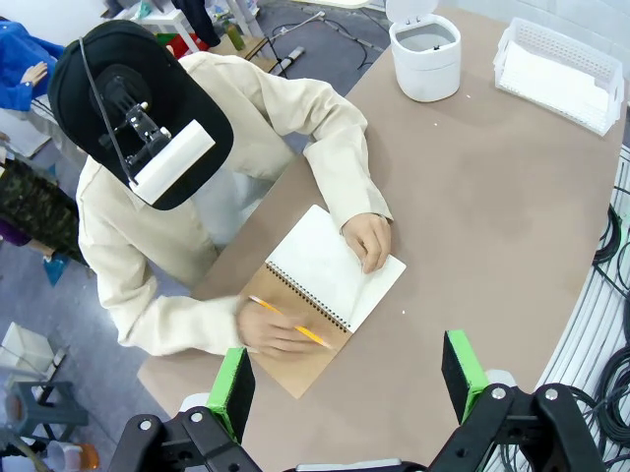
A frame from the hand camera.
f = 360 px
(1) Tell me if the spiral notebook at pixel (330,285) is nearer to the camera than 100 centimetres. Yes or no?
Solution: Yes.
(2) Give the depth of the spot at (476,257) relative to the camera. Give it in cm.
Solution: 54.1 centimetres.
(3) Is the yellow pencil at pixel (303,330) more remote from the camera than the spot at (167,264)? Yes or no?
Solution: No.
(4) is the camera less than 100 centimetres away from the small white bin at pixel (425,54)
Yes or no?
Solution: Yes.
